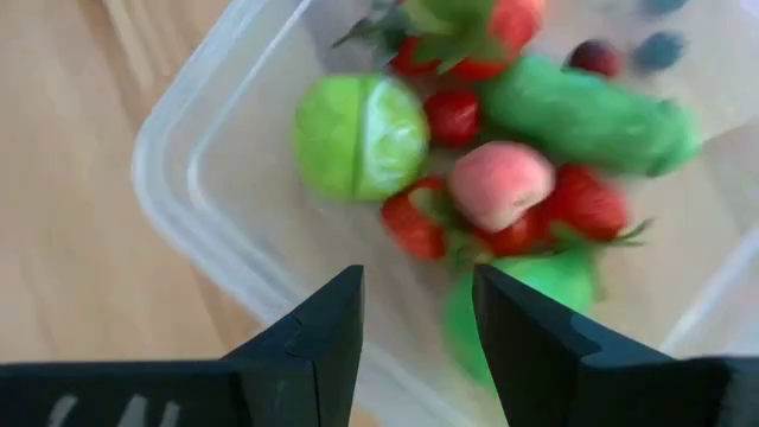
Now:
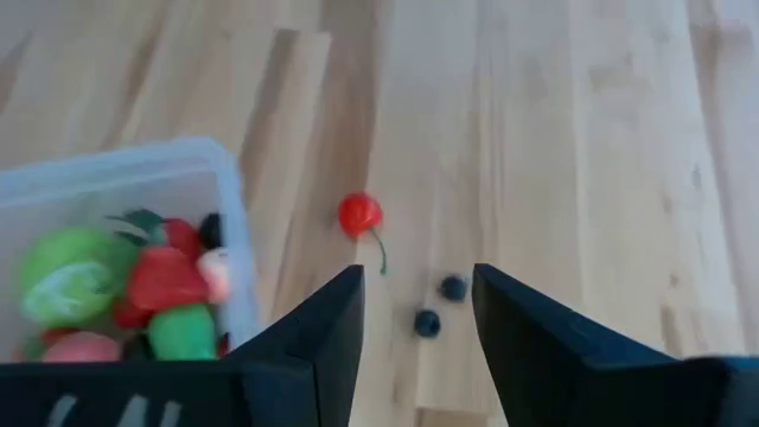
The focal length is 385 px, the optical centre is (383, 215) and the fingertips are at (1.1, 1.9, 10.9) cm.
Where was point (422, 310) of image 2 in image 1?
[651, 38]
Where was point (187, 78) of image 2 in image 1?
out of view
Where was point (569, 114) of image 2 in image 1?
out of view
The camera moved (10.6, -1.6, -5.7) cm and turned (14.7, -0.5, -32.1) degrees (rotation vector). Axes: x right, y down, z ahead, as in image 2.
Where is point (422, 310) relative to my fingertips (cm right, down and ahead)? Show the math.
Same point in image 1: (651, 38)
Lens distortion: small
Without the rotation = (651, 38) rotated by (-14.7, 0.5, 32.1) degrees = (673, 303)
Shift in x = 673 - 422 = 251 px
Pixels from centre = 673 - 383 = 290 px
Depth = (focal length * move right - pixels from centre * move ahead) / shift = (385 * 10.6 - 290 * (-5.7)) / 251 = (4081 - (-1653)) / 251 = 5734 / 251 = 22.8 cm
Right of the camera = (x - centre x) * depth / focal length = (422 - 383) * 22.8 / 385 = 2.3 cm
Down from the camera = (y - centre y) * depth / focal length = (310 - 215) * 22.8 / 385 = 5.6 cm
Offset = (right, down, depth) - fingertips = (2.3, 5.6, 22.8) - (1.1, 1.9, 10.9) = (1.2, 3.7, 11.9) cm
Is that point where the fingertips would close? no
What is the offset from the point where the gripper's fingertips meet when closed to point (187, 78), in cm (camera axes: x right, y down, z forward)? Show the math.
Same point in image 1: out of view, so can't triangulate
Depth by eye ~ 27.6 cm
Right of the camera ~ -14.2 cm
Down from the camera ~ -9.9 cm
Offset = (right, down, depth) - fingertips = (-14.2, -9.9, 27.6) - (1.1, 1.9, 10.9) = (-15.3, -11.8, 16.7) cm
Is that point where the fingertips would close? no
